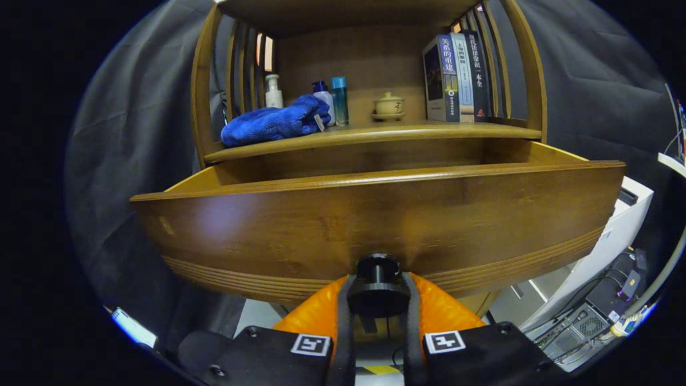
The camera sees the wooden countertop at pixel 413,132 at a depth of 26 cm.
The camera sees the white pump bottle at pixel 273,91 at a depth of 51 cm.
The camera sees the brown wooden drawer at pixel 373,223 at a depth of 13 cm.
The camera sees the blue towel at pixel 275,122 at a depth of 33 cm.
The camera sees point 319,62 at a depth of 55 cm.
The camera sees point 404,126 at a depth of 34 cm.
